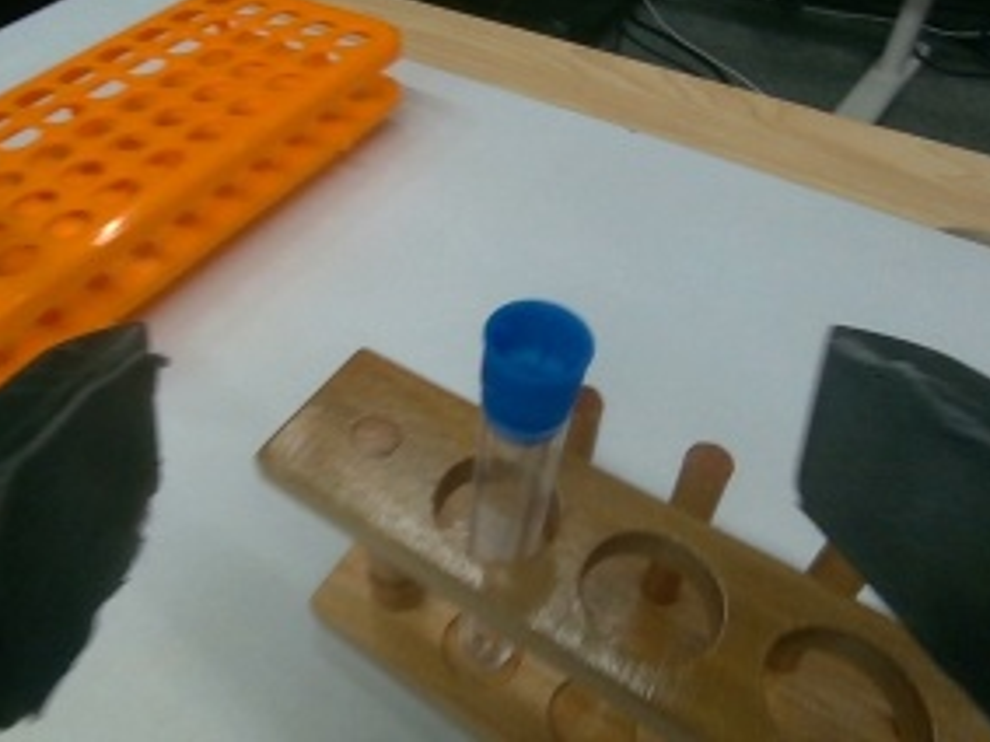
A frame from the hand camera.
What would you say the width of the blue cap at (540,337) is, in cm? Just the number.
1.4
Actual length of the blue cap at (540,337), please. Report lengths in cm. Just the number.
2.0
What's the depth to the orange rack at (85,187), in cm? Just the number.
28.4
